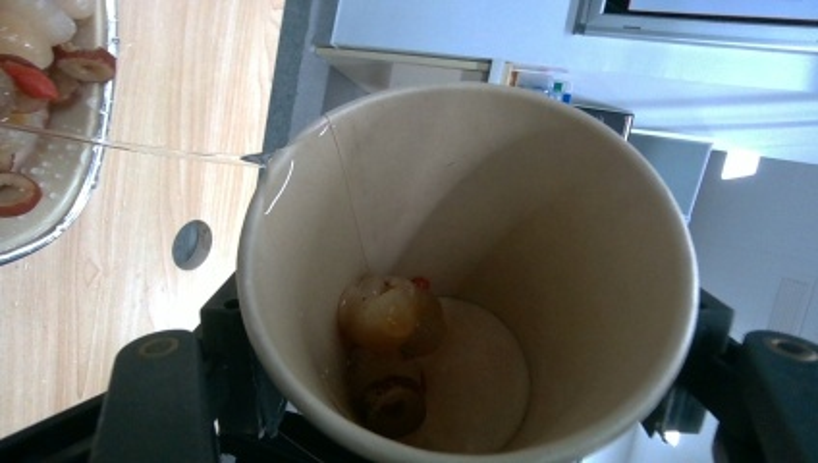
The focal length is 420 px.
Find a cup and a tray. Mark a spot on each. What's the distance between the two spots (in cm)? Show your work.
Cup: at (541, 203), depth ≈ 10.4 cm
Tray: at (58, 217), depth ≈ 16.1 cm
Difference in the image plane ≈ 16.8 cm
Depth difference = 16.1 − 10.4 = 5.7 cm
Straight-line distance = √(difference in the image plane² + depth difference²) = √(16.8² + 5.7²) = 17.7 cm
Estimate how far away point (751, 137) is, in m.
1.599
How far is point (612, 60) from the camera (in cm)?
125.9
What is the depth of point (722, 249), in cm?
189.1
